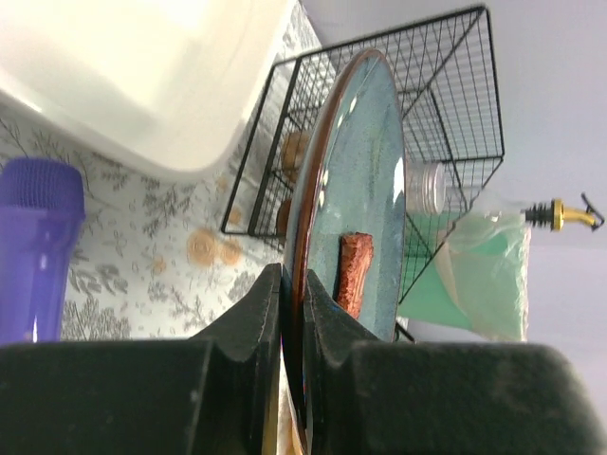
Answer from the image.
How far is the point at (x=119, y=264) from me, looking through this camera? 29.0 centimetres.
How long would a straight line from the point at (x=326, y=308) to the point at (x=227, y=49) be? 31.1 centimetres.
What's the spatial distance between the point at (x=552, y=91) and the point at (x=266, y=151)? 41.5 centimetres.
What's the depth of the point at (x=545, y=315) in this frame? 85.4 centimetres.
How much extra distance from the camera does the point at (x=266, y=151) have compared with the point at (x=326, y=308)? 34.7 centimetres.
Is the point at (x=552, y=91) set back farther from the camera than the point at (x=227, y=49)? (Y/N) Y.
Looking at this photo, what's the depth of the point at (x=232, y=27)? 35.0 centimetres.
